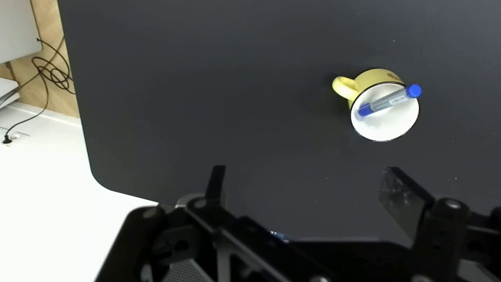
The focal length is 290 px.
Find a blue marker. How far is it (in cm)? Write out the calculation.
Location: (408, 93)
Edges: (358, 111), (421, 88)
Span in pixels = √((421 − 358)² + (111 − 88)²) = 67 px
Actual span ≈ 9.2 cm
Distance from the camera = focal length × actual span / span in pixels = 290 × 9.2 / 67 = 39.8 cm
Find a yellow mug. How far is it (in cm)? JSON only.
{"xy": [348, 87], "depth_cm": 46.1}
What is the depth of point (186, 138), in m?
0.62
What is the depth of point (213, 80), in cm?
54.0
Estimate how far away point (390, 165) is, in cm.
56.1
